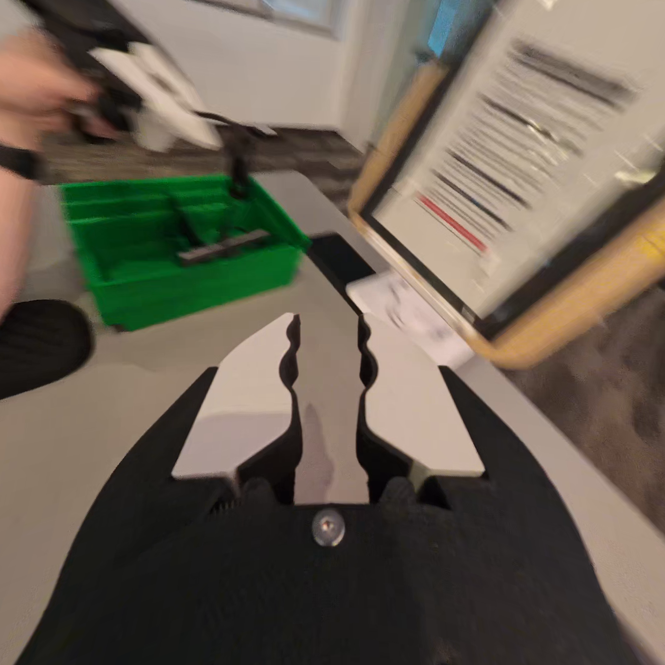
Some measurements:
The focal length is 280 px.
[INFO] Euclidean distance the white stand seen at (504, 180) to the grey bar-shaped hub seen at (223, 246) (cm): 37.5
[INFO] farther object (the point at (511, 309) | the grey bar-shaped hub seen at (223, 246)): grey bar-shaped hub seen at (223, 246)
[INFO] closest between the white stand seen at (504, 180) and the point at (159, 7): white stand seen at (504, 180)
